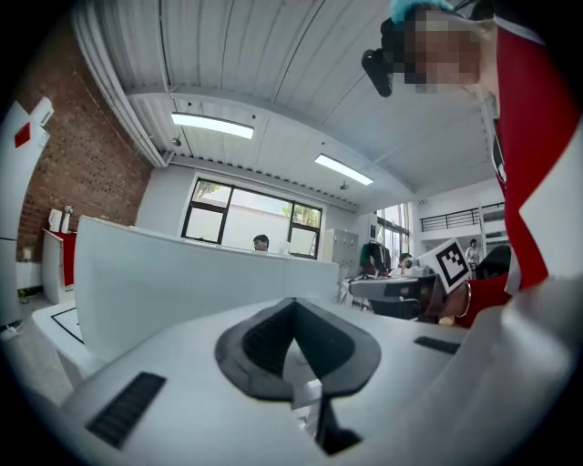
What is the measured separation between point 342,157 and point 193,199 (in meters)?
3.31

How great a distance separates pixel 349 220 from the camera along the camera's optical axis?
4.14 meters

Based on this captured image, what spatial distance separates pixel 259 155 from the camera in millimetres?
2452

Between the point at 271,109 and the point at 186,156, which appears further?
the point at 186,156

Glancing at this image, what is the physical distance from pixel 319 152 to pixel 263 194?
1779mm

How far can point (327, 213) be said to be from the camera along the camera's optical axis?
3.85m

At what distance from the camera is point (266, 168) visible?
2.90m

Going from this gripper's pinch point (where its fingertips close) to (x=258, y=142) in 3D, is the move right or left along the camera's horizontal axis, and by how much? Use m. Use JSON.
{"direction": "left", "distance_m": 0.591}

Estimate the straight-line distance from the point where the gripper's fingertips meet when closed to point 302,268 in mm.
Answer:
102

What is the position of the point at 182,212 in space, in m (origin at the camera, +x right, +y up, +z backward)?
(-2.309, 0.440, -2.448)

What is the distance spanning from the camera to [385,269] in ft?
12.56

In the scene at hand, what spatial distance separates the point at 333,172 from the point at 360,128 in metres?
1.21

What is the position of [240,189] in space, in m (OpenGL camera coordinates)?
(-1.265, 1.087, -3.224)

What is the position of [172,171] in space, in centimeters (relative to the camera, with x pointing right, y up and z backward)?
(-269.6, 140.2, -237.7)

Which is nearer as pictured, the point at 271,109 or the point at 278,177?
the point at 271,109

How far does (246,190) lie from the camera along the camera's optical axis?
327.6 cm

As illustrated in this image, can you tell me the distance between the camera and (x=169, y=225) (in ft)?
7.58

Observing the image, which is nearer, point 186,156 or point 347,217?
point 186,156

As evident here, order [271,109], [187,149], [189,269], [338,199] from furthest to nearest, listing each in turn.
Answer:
[338,199], [187,149], [271,109], [189,269]

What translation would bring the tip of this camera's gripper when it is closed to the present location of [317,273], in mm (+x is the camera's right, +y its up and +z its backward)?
(34, -13, -109)

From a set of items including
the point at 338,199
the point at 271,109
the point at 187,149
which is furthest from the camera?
the point at 338,199

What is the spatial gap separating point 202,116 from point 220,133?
0.71 metres

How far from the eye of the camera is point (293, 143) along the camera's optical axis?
6.794 ft

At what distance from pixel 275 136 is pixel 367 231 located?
4096 millimetres

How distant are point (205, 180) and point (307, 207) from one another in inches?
109.54

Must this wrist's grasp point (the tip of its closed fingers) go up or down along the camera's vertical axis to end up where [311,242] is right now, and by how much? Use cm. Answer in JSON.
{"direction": "down", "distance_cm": 21.1}

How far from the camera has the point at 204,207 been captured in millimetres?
2856
